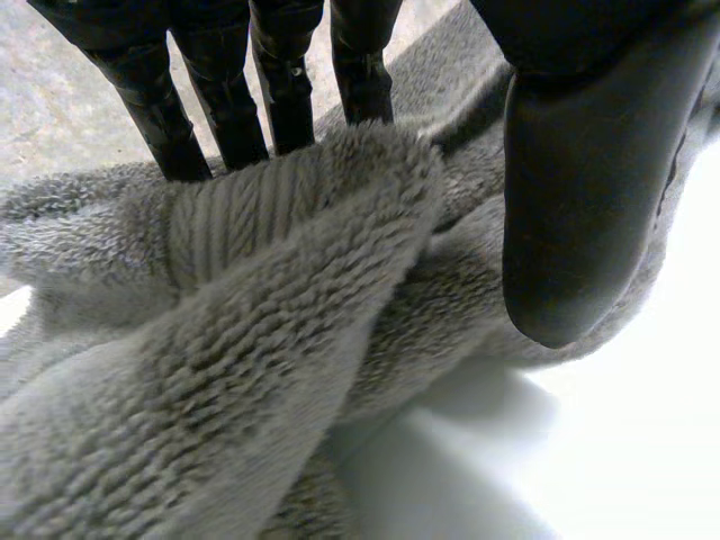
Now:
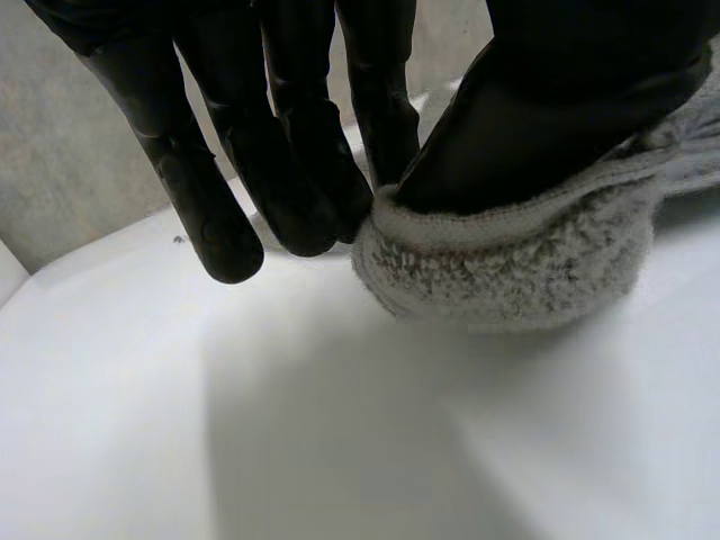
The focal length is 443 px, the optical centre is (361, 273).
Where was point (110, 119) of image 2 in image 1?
out of view
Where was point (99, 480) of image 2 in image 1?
out of view
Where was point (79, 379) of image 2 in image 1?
out of view
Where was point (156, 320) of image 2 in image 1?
out of view
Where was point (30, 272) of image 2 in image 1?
out of view
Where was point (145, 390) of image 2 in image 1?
out of view
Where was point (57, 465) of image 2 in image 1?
out of view
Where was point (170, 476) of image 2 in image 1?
out of view
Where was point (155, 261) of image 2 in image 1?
out of view
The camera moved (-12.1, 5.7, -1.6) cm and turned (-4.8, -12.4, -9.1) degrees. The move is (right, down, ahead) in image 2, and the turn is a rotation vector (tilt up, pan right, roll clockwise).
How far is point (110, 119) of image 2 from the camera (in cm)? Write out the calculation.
Match in image 1: out of view, so can't triangulate
Depth by eye ≈ 53.6 cm
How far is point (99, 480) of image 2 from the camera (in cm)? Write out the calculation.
Match in image 1: out of view, so can't triangulate
Depth by eye ≈ 19.9 cm
